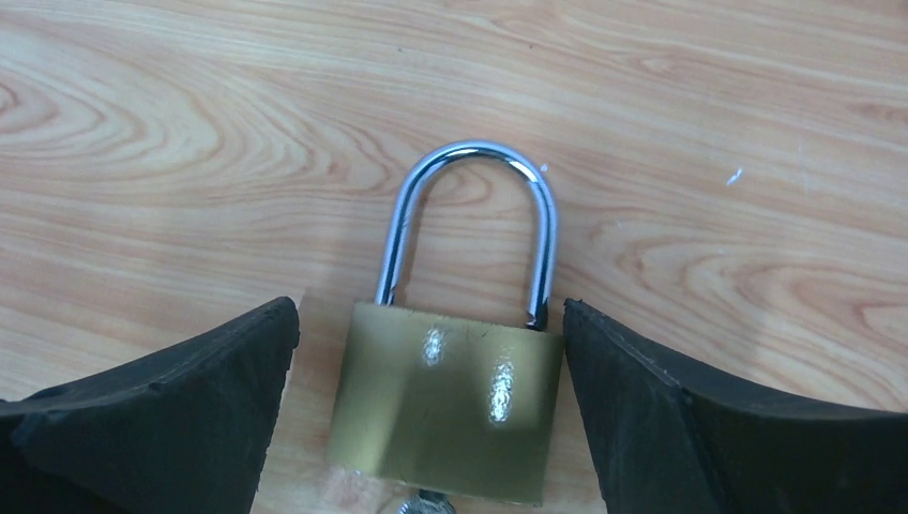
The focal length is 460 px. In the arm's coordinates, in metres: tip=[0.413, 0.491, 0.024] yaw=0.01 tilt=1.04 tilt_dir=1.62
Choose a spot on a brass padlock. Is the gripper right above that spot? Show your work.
Brass padlock: pixel (450, 402)
Where the gripper would land: (431, 309)
Gap right in the picture: about 0.007 m
Gap up in the picture: about -0.027 m
Picture right, in the arm's axes = (cos(yaw), sin(yaw)) = (cos(0.01), sin(0.01)) = (1.000, 0.010)
Picture up, in the arm's axes = (-sin(yaw), cos(yaw)) = (-0.010, 1.000)
Move = gap right * picture right + gap up * picture up = 0.007 * (1.000, 0.010) + (-0.027) * (-0.010, 1.000) = (0.007, -0.027) m
New position = tip + move = (0.413, 0.491) + (0.007, -0.027) = (0.420, 0.464) m
Length of the move = sqrt(0.007^2 + (-0.027)^2) = 0.028 m
Lined up (within 0.02 m)? 0.028 >= 0.02, so no
